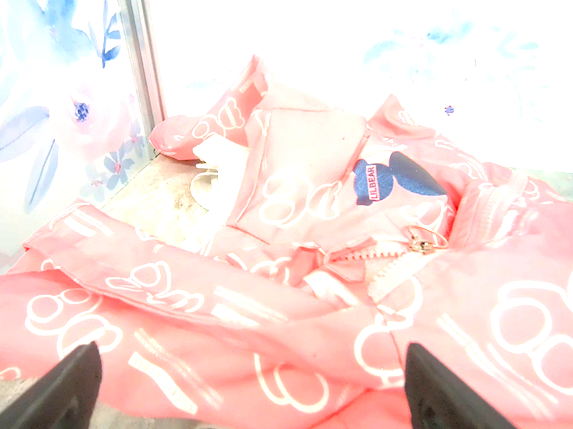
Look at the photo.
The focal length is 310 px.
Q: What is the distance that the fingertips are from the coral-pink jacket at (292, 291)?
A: 62 millimetres.
